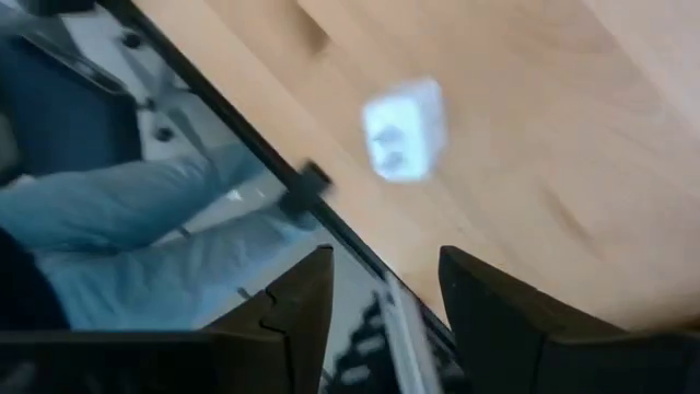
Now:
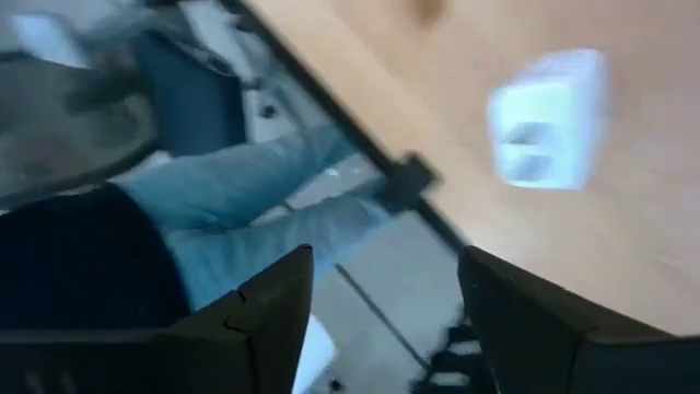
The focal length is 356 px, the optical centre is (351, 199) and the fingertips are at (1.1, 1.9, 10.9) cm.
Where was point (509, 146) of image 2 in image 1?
[379, 143]
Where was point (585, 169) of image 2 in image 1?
[433, 163]
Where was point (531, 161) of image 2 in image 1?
[395, 155]
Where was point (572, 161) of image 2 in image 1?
[422, 155]
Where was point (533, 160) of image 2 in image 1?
[396, 154]
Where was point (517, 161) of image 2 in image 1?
[386, 156]
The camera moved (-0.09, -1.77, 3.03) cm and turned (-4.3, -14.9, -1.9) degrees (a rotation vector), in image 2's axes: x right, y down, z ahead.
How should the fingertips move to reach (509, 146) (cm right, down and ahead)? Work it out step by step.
In image 1: (379, 143)
Lens distortion: small
Without the rotation = (379, 143) rotated by (4.3, 14.9, 1.9) degrees = (480, 114)
Disparity in y = 114 − 146 = -32 px
Pixels from centre = 114 − 199 = -85 px
Depth = (focal length × move down − pixels from centre × move ahead) ÷ disparity = (356 × (-1.77) − (-85) × 3.03) ÷ (-32) = (-630.12 − (-257.55)) ÷ (-32) = -372.57 ÷ (-32) = 11.6 cm
Right of the camera = (x − centre x) × depth ÷ focal length = (509 − 351) × 11.6 ÷ 356 = 5.1 cm
Down from the camera = (y − centre y) × depth ÷ focal length = (146 − 199) × 11.6 ÷ 356 = -1.7 cm
From the fingertips = (right, down, depth) − fingertips = (5.1, -1.7, 11.6) − (1.1, 1.9, 10.9) = (4.0, -3.6, 0.7) cm
Would closing now pinch that exact spot? no
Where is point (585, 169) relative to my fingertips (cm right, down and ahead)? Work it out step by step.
In image 1: (433, 163)
Lens distortion: too large to triangulate
Estimated depth ≈ 16.0 cm
Right of the camera = (x − centre x) × depth ÷ focal length = (585 − 351) × 16.0 ÷ 356 = 10.5 cm
Down from the camera = (y − centre y) × depth ÷ focal length = (169 − 199) × 16.0 ÷ 356 = -1.3 cm
From the fingertips = (right, down, depth) − fingertips = (10.5, -1.3, 16.0) − (1.1, 1.9, 10.9) = (9.4, -3.2, 5.1) cm
Would closing now pinch that exact spot? no
